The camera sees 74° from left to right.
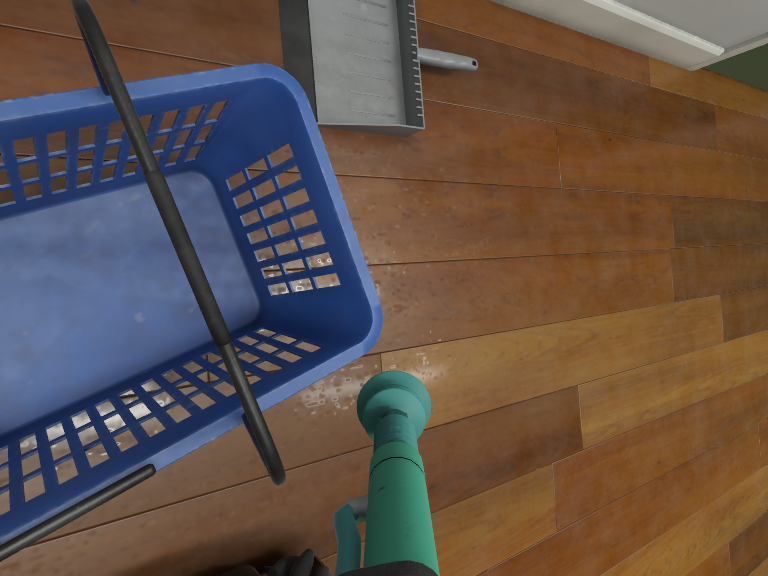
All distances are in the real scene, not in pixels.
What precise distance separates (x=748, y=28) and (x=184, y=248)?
1.512 meters

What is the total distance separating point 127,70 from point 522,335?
30.91 inches

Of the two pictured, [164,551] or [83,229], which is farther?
[164,551]

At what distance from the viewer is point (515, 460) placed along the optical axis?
97.7cm

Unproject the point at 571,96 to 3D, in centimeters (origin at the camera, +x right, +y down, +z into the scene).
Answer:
(41.3, -42.2, 112.5)

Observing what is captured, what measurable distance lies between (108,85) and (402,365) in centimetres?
65.2

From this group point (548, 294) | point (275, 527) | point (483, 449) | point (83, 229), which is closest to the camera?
point (83, 229)

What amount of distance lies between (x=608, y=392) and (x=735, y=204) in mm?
865

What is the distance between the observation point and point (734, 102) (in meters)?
1.601

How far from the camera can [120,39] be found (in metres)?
0.619

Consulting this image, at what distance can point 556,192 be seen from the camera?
1.081 meters

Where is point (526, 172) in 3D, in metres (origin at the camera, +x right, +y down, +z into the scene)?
(0.288, -0.233, 1.030)

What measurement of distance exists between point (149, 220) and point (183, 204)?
0.046m

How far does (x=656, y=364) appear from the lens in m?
1.278

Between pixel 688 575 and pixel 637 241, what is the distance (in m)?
0.879

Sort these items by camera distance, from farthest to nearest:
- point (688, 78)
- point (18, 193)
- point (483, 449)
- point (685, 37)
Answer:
1. point (688, 78)
2. point (685, 37)
3. point (483, 449)
4. point (18, 193)

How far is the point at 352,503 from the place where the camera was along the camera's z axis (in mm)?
149

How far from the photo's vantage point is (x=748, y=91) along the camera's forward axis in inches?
65.55

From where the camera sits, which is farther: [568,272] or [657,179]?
[657,179]

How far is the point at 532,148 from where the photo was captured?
1043 millimetres

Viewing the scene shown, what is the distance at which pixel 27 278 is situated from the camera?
554 mm

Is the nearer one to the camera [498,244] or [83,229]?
[83,229]

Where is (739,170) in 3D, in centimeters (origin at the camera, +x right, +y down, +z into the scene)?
(111.5, -36.9, 160.0)
